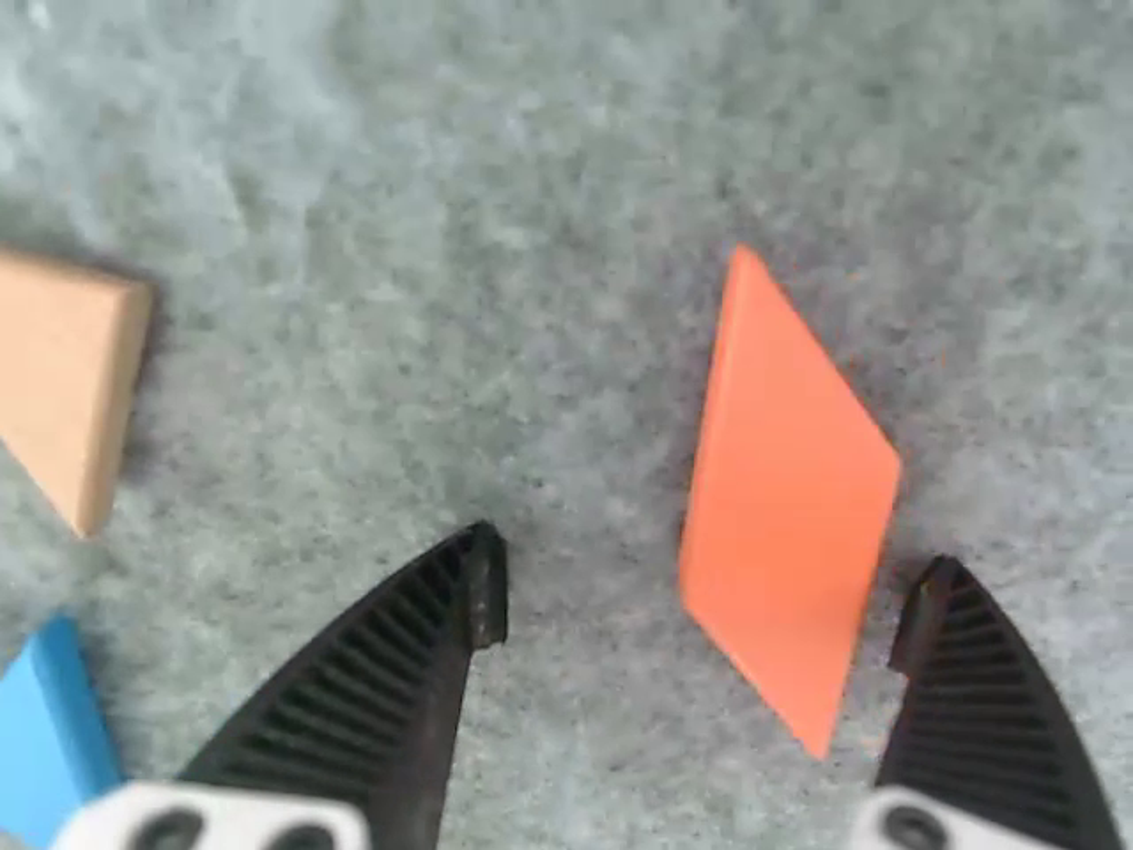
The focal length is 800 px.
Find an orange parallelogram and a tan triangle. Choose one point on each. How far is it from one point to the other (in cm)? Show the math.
Orange parallelogram: pixel (788, 498), depth ≈ 11.3 cm
Tan triangle: pixel (71, 379), depth ≈ 10.8 cm
Gap across the image ≈ 9.9 cm
Depth gap = 11.3 − 10.8 = 0.5 cm
Straight-line distance = √(gap across the image² + depth gap²) = √(9.9² + 0.5²) = 9.9 cm
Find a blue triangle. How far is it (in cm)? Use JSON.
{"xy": [36, 726], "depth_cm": 12.5}
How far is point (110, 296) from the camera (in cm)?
10.4
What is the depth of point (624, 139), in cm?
10.0
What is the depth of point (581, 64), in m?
0.098
